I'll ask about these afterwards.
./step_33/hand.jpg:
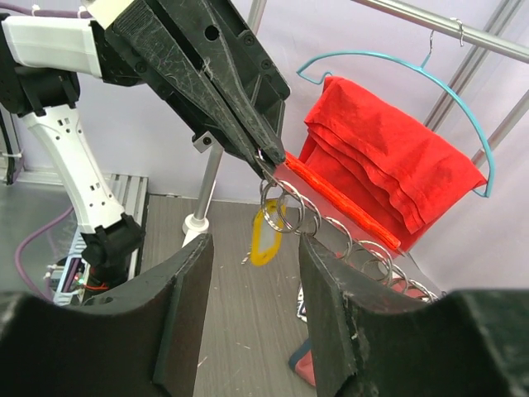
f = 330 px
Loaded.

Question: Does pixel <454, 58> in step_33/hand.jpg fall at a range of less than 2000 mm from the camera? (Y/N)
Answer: Y

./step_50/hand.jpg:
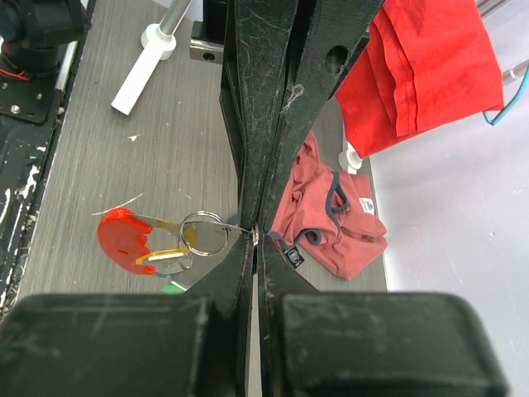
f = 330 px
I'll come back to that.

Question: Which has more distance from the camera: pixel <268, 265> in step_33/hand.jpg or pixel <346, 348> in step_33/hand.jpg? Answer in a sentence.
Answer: Comparing pixel <268, 265> in step_33/hand.jpg and pixel <346, 348> in step_33/hand.jpg, the more distant object is pixel <268, 265> in step_33/hand.jpg.

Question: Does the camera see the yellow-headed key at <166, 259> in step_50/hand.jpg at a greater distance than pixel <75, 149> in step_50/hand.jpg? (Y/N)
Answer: N

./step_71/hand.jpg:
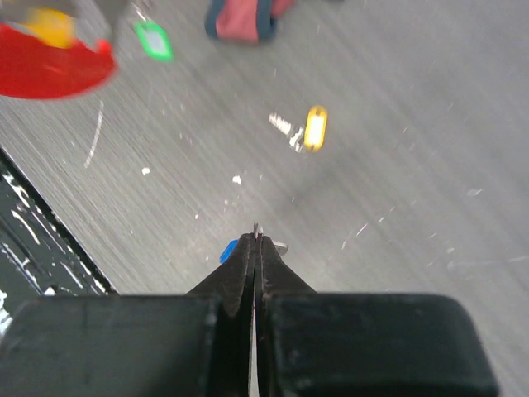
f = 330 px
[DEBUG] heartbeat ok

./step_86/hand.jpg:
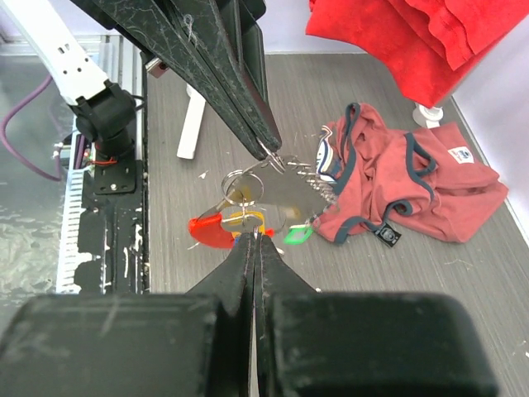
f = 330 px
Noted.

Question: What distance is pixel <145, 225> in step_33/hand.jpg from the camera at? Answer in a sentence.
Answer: Along the camera's viewing axis, pixel <145, 225> in step_33/hand.jpg is 744 mm out.

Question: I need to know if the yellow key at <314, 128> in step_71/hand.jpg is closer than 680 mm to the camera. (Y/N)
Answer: Y

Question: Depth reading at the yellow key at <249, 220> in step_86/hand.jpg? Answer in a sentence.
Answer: The yellow key at <249, 220> in step_86/hand.jpg sits 179 mm from the camera.

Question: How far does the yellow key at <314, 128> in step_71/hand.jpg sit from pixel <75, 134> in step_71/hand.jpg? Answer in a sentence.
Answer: The Euclidean distance from pixel <75, 134> in step_71/hand.jpg to the yellow key at <314, 128> in step_71/hand.jpg measures 276 mm.

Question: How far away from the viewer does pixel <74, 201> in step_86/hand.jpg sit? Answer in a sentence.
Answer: Pixel <74, 201> in step_86/hand.jpg has a depth from the camera of 548 mm.

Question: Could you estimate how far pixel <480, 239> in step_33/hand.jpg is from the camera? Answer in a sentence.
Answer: The depth of pixel <480, 239> in step_33/hand.jpg is 729 mm.

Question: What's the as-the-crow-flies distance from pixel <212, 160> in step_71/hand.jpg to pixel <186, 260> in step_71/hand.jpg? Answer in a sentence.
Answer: A string stretched from pixel <212, 160> in step_71/hand.jpg to pixel <186, 260> in step_71/hand.jpg would measure 118 mm.

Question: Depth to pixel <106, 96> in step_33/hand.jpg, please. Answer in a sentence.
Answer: The estimated depth of pixel <106, 96> in step_33/hand.jpg from the camera is 701 mm.

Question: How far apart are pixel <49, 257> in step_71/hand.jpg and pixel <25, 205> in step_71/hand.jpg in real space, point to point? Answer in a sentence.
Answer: The distance separating pixel <49, 257> in step_71/hand.jpg and pixel <25, 205> in step_71/hand.jpg is roughly 67 mm.

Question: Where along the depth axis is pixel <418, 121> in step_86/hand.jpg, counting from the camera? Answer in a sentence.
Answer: From the lens, pixel <418, 121> in step_86/hand.jpg is about 720 mm away.

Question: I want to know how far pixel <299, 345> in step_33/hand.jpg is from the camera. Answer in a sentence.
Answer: The camera is separated from pixel <299, 345> in step_33/hand.jpg by 614 mm.

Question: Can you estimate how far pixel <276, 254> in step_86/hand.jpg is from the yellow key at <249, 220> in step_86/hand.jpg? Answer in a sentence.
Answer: A string stretched from the yellow key at <249, 220> in step_86/hand.jpg to pixel <276, 254> in step_86/hand.jpg would measure 65 mm.

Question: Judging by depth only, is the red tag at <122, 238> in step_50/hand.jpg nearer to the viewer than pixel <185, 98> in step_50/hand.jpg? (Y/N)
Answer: Y

